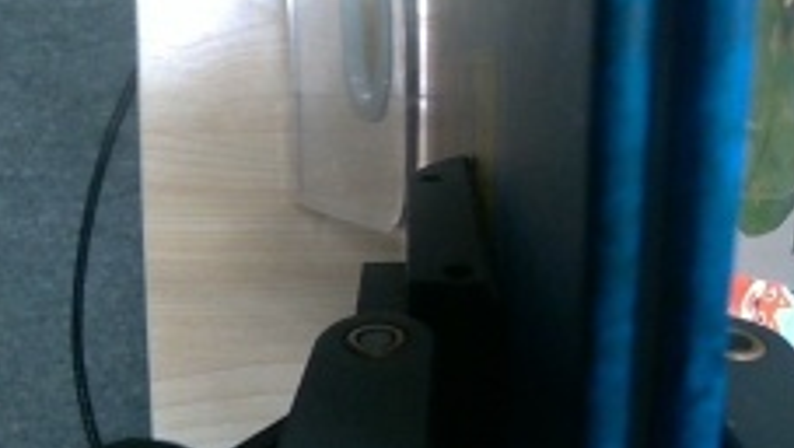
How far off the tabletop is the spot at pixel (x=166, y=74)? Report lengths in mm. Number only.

0

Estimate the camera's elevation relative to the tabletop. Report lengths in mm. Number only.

326

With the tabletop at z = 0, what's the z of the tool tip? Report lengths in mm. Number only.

225

